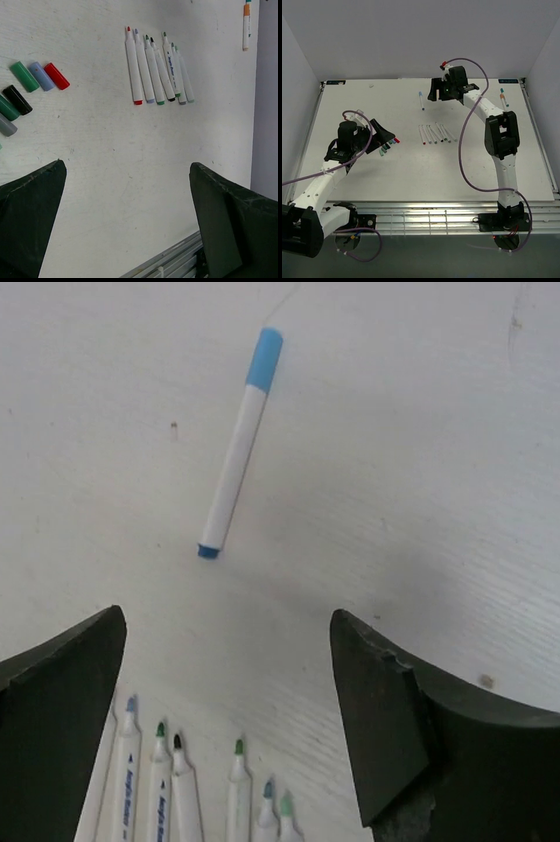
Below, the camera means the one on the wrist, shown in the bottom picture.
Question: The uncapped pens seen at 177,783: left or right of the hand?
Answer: Confirmed: left.

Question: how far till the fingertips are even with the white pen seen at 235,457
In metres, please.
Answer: It's 0.120 metres.

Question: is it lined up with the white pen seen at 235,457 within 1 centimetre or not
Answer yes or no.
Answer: no

